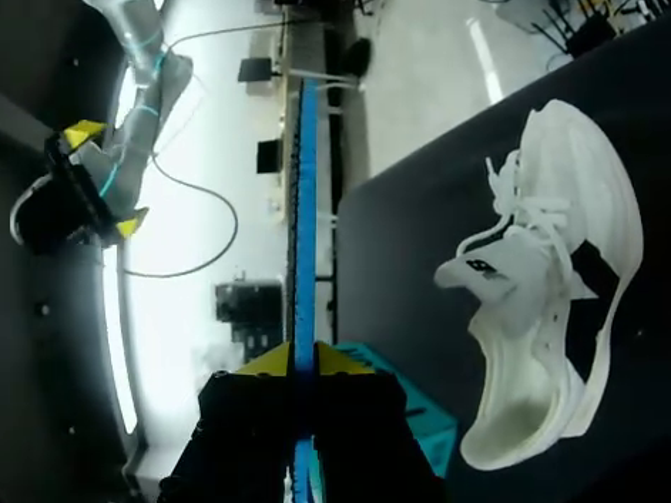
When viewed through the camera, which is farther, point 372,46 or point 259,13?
point 259,13

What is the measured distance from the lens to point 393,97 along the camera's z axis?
2.055m

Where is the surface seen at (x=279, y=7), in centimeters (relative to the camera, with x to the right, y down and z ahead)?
(-66.7, -329.5, 304.8)

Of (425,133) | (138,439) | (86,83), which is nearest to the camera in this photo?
(425,133)

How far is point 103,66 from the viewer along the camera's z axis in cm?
222.1

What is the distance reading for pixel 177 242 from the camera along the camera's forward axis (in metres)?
2.866

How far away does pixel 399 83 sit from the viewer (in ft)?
6.361

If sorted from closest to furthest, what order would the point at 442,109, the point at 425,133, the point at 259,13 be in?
the point at 442,109
the point at 425,133
the point at 259,13

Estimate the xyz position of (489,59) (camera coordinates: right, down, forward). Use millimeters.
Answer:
(745, -862, 1053)

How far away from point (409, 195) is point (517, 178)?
306mm

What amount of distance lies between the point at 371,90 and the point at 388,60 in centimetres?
39.6

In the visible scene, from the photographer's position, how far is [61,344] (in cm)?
209.0

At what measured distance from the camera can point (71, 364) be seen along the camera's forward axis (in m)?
2.135

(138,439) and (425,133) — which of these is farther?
(138,439)

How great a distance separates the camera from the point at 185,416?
2.893 meters

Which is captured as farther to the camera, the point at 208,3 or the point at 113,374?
the point at 208,3

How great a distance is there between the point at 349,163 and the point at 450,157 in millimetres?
2794

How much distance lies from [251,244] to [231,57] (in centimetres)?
230.7

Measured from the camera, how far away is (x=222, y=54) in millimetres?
2913

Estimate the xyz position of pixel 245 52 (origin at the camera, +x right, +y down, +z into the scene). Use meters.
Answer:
(-1.053, -2.443, 2.982)

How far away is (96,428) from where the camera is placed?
7.176ft

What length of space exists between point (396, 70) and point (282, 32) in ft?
6.403

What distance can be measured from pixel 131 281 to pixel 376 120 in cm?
299.5
